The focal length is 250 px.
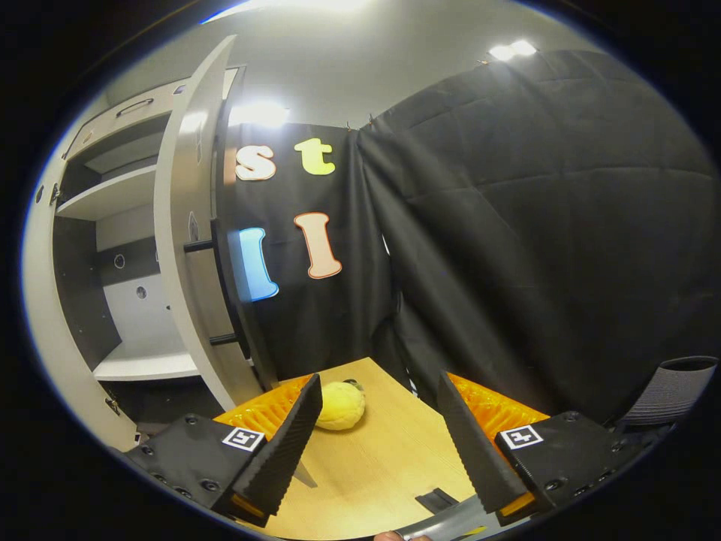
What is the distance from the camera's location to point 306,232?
3.285 ft

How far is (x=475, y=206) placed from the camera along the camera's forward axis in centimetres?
70.6

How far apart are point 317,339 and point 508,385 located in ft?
2.650

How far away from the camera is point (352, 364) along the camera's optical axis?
1.000 m

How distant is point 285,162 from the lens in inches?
38.76

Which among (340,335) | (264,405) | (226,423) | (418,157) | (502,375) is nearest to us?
(226,423)

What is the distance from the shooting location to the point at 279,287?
0.895 m

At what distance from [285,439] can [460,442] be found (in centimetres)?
8.3

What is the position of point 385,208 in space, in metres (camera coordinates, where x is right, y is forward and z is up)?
(0.116, 1.088, 0.332)

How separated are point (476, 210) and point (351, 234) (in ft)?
2.005

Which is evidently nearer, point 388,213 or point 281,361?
point 281,361

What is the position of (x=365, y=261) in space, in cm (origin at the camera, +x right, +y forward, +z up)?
(2.3, 114.4, 5.1)

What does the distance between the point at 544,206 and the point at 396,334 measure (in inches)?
36.98

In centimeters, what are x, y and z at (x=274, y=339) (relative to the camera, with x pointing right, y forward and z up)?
(-34.7, 87.6, -30.7)

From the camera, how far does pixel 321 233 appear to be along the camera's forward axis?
1044 mm

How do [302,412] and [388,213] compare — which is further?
[388,213]

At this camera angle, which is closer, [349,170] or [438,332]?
[438,332]

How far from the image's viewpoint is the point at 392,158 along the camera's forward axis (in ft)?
3.297

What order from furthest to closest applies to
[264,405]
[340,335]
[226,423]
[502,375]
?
[340,335] → [502,375] → [264,405] → [226,423]

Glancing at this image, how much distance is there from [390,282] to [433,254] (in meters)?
0.311

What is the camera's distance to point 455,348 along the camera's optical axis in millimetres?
850

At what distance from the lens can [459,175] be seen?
0.732m

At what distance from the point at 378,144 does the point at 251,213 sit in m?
0.735
